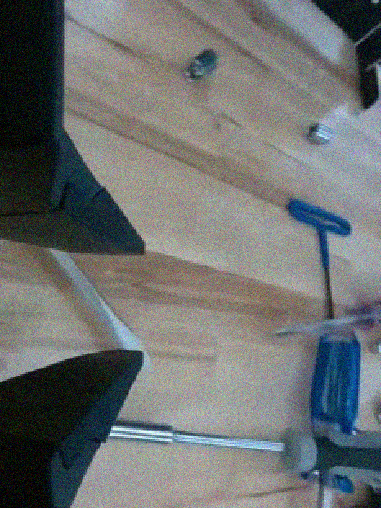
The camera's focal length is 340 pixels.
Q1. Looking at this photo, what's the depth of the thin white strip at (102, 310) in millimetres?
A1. 177 mm

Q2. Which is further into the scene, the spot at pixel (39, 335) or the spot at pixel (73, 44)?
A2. the spot at pixel (73, 44)

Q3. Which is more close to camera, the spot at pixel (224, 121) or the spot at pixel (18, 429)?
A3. the spot at pixel (18, 429)

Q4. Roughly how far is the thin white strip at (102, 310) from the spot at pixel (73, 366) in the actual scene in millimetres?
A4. 89 mm

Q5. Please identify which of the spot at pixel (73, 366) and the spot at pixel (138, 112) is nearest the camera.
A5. the spot at pixel (73, 366)

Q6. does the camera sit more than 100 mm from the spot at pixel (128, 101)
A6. yes

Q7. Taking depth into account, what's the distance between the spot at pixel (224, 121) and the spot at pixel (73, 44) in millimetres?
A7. 118 mm

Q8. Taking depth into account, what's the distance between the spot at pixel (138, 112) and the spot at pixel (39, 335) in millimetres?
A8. 154 mm

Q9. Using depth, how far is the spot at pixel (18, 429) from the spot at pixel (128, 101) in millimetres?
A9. 212 mm

